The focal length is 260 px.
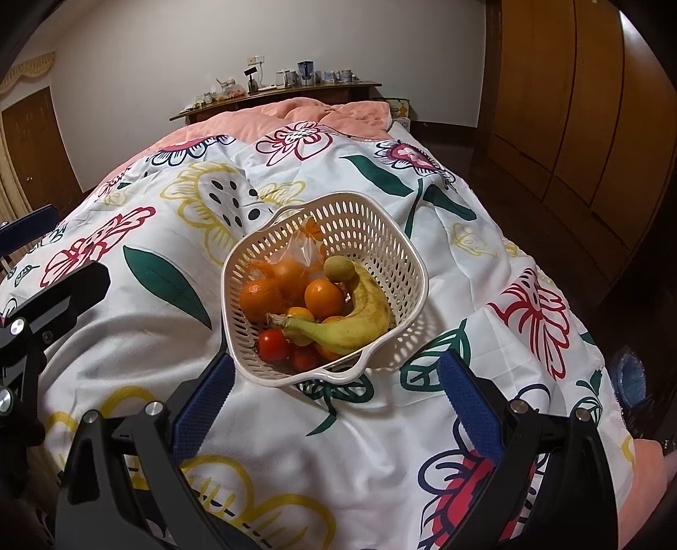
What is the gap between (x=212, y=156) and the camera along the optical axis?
17.57 inches

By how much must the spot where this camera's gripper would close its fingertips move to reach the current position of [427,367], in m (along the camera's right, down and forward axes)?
(0.062, 0.024, 0.037)

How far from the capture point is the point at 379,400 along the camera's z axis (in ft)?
0.60

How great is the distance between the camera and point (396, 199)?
339 mm

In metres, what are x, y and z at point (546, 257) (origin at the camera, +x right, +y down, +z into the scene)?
(1.219, -0.127, 1.144)

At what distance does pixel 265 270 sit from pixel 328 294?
0.07m

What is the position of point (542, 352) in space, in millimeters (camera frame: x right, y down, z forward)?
(205, 73, 192)

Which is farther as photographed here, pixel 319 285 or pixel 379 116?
pixel 379 116

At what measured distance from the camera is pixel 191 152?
1.456ft

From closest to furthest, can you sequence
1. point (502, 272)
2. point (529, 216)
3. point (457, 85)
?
point (502, 272) → point (529, 216) → point (457, 85)

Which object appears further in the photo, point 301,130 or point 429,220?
point 301,130

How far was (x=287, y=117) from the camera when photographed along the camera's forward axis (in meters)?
0.90

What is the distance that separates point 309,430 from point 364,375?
6.0 centimetres

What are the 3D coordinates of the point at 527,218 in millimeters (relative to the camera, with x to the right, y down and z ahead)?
(1307, -421, 1404)

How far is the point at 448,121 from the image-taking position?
8.367 feet

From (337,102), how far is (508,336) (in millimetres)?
2475

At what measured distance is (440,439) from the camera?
15.1 cm

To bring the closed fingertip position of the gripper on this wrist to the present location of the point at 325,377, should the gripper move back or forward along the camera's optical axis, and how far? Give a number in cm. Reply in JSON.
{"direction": "forward", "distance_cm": 3.1}

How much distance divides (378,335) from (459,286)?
0.10 m

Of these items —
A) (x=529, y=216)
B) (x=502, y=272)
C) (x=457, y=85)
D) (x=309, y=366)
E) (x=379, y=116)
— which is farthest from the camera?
(x=457, y=85)

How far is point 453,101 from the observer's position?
7.708 ft

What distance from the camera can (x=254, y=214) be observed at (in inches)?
14.07

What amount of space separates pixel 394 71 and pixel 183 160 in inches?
108.66

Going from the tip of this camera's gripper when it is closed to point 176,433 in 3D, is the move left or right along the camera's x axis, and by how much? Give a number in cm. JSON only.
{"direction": "left", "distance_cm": 4.9}

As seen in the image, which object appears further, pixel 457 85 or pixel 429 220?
pixel 457 85

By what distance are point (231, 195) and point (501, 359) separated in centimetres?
37.7

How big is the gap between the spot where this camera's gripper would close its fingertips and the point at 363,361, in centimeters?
3.8
